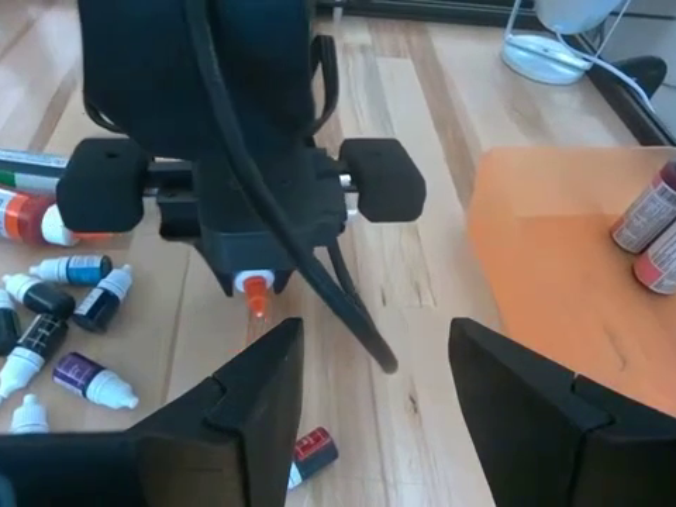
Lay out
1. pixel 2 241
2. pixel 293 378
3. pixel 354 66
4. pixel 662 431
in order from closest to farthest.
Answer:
pixel 662 431, pixel 293 378, pixel 2 241, pixel 354 66

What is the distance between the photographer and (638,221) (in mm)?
363

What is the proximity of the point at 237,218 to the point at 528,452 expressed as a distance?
0.445 ft

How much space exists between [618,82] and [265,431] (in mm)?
618

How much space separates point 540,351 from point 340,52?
15.83 inches

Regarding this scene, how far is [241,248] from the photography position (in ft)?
0.614

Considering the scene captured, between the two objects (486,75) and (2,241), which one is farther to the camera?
(486,75)

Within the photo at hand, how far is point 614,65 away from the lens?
54.0cm

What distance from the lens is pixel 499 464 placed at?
0.268 ft

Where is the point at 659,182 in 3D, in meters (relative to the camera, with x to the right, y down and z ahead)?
(0.240, -0.053, 0.341)

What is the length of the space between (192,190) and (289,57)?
13.1cm

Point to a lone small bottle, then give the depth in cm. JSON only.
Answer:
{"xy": [310, 451], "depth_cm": 23.6}

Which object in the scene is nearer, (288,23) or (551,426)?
(551,426)

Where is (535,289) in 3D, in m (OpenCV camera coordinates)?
(0.149, 0.027, 0.345)

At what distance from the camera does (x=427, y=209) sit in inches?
15.25

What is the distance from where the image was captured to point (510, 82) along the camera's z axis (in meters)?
0.542

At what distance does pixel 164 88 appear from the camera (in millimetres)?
126

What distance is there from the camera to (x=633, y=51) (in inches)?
104.11
